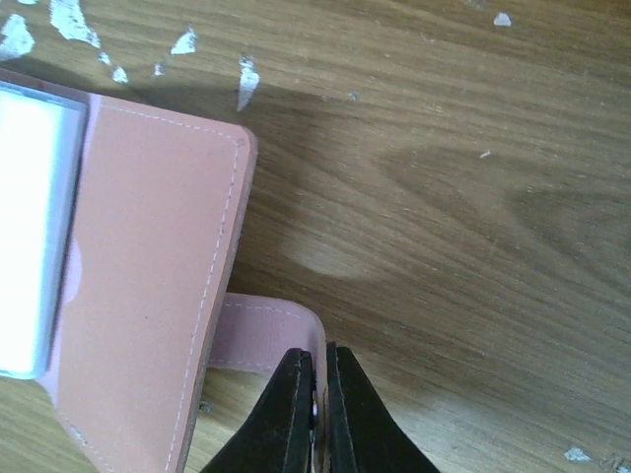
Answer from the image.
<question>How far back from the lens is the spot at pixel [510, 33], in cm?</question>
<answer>9.9 cm.</answer>
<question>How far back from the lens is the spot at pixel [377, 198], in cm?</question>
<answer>11.0 cm.</answer>
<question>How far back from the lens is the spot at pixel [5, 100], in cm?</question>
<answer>11.0 cm.</answer>
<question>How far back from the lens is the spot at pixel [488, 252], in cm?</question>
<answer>10.5 cm.</answer>
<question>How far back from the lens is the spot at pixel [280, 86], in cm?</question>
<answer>11.4 cm.</answer>
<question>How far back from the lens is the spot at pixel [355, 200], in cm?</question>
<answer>11.2 cm.</answer>
